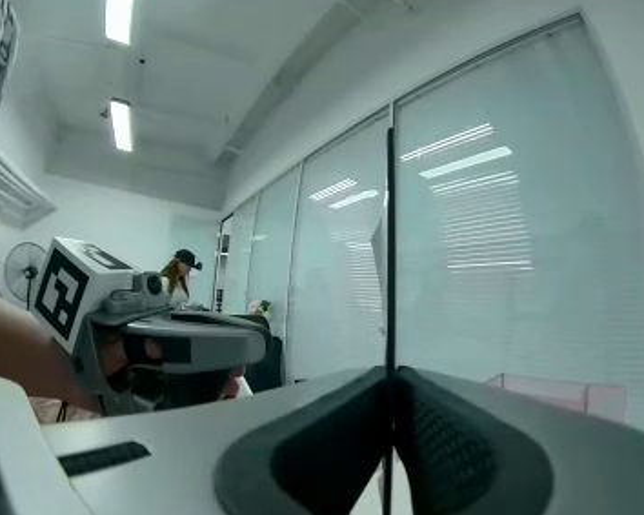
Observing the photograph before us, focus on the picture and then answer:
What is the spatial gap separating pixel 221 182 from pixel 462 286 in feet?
14.11

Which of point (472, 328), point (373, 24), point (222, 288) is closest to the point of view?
point (472, 328)

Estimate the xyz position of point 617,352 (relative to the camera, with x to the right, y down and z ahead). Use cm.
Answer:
(78.3, 28.8, 46.5)

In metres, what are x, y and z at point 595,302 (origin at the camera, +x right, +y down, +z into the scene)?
(0.757, 0.148, 0.534)

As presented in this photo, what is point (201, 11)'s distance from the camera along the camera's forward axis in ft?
5.39

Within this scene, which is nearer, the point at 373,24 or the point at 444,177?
the point at 444,177

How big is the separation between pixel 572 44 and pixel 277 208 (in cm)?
227.6

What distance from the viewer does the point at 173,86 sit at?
2572mm

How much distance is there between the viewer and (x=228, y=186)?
4.22 meters

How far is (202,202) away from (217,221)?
14.23 inches

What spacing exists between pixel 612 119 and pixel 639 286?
50.3cm

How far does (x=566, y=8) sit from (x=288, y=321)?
7.543ft

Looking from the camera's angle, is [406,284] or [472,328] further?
[406,284]

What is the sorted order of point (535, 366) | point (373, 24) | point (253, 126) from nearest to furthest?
1. point (535, 366)
2. point (373, 24)
3. point (253, 126)

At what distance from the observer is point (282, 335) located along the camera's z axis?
2085 mm

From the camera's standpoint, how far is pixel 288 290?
2.07 metres

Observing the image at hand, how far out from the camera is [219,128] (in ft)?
11.04

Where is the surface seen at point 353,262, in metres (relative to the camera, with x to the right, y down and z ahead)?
(0.166, 0.030, 1.460)

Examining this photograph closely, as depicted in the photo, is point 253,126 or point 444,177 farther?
point 253,126

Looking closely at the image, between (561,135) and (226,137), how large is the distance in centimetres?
367.5

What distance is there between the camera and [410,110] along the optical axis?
4.017 ft

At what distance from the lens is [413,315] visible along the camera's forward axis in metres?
1.11

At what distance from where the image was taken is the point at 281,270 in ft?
7.28
